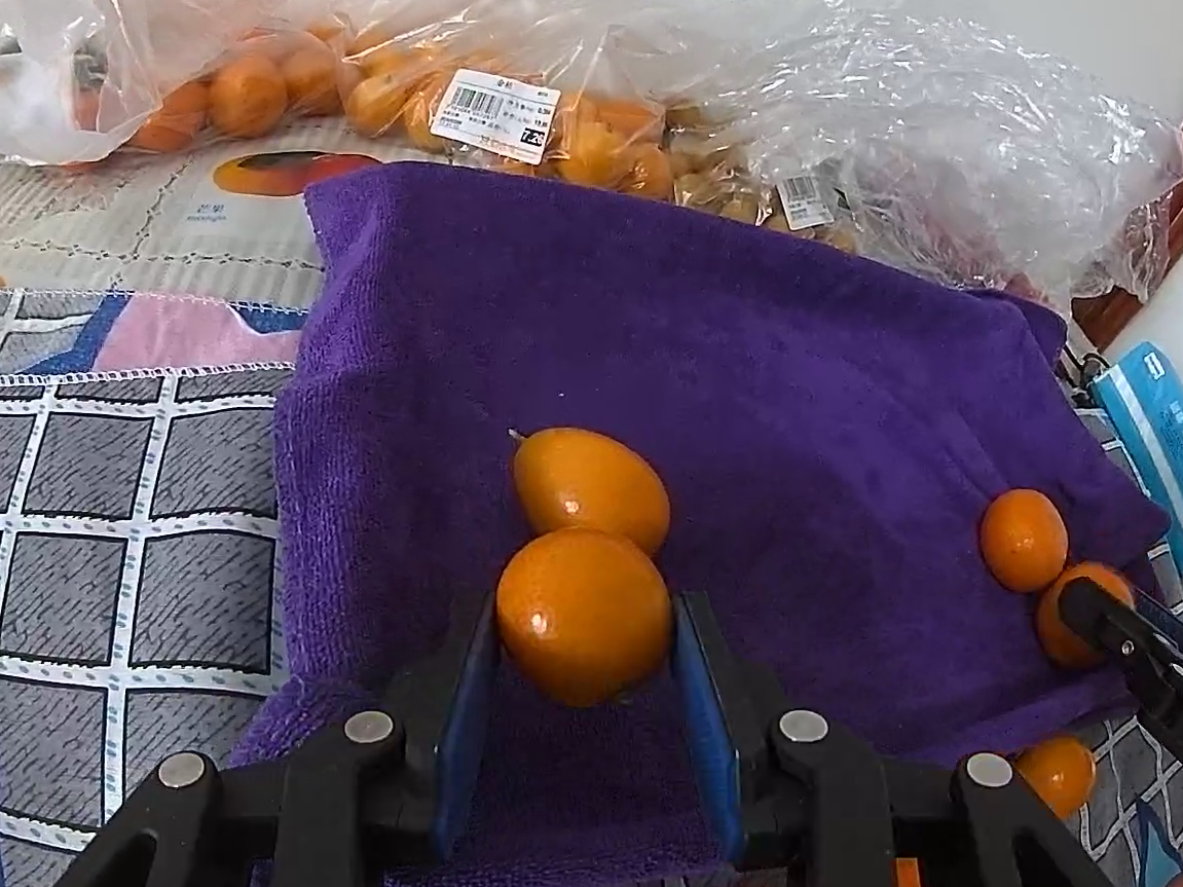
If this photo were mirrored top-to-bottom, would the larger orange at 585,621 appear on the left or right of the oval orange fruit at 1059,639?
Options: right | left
left
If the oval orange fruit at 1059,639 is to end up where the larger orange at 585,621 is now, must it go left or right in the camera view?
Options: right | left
left
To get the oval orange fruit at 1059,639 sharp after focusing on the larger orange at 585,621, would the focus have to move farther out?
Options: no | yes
yes
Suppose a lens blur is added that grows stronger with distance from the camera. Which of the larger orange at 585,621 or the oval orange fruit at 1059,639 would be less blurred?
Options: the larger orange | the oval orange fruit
the larger orange
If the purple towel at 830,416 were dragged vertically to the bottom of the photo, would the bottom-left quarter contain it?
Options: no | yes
no
